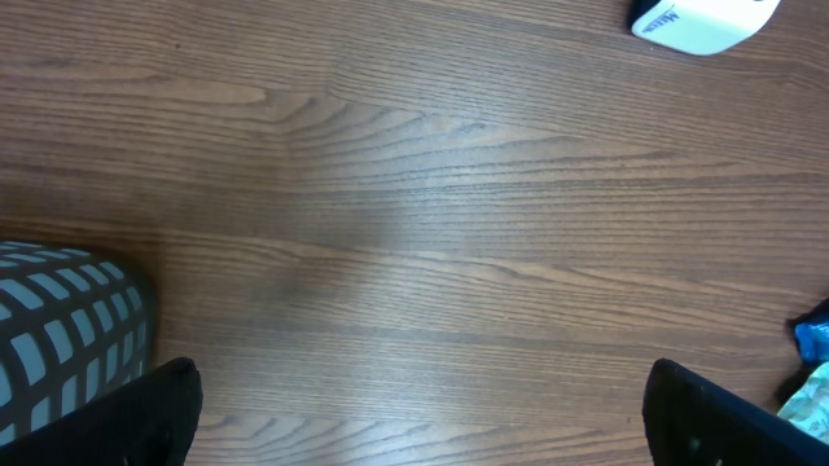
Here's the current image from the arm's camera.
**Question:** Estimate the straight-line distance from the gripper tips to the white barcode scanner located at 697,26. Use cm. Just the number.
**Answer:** 39.4

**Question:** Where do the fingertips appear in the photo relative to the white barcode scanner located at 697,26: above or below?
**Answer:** below

